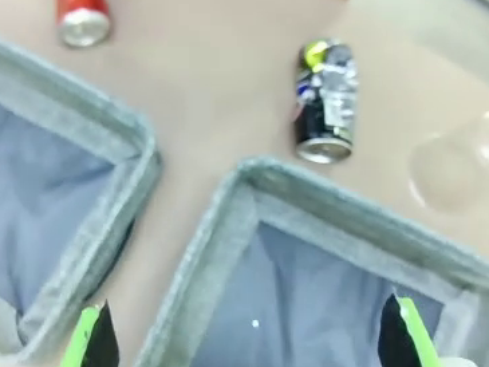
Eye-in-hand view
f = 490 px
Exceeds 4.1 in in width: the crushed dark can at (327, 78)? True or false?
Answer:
False.
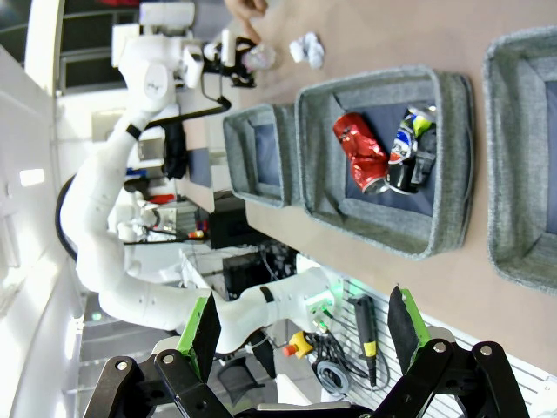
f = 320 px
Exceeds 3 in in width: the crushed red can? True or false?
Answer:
False.
